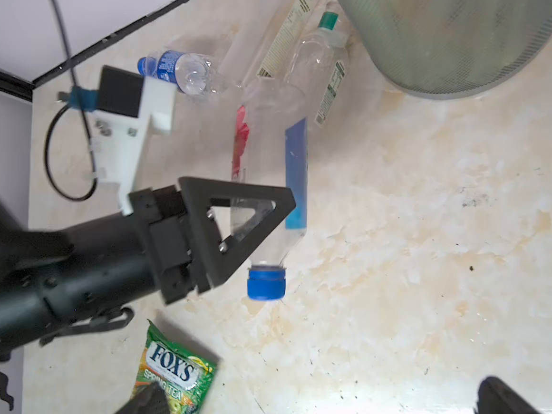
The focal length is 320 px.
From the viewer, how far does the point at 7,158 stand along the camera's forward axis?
808 mm

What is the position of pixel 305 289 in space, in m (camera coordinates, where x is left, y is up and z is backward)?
(-0.039, -0.098, -0.405)

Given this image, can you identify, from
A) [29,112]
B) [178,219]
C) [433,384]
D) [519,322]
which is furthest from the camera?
[29,112]

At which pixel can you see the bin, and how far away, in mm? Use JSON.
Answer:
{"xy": [462, 16], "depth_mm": 211}

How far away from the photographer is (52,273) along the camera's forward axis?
20.2 cm

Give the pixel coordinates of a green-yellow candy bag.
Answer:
(175, 397)

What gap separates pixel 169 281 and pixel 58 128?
69.3 cm

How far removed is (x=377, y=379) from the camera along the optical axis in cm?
34.5

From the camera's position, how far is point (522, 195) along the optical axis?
29.2cm

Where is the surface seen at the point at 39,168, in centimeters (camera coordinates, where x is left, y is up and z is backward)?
(49.3, 7.5, -76.2)

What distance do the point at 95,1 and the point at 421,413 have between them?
0.806m

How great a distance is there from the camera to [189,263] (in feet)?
0.672

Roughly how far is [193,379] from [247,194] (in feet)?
1.091

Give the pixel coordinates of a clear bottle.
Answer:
(272, 160)

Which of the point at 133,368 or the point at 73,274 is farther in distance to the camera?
the point at 133,368

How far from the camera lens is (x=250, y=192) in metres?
0.229

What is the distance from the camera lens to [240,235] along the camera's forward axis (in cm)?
22.6

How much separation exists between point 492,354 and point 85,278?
1.149 feet

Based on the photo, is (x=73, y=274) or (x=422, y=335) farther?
(x=422, y=335)

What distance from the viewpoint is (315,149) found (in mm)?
422
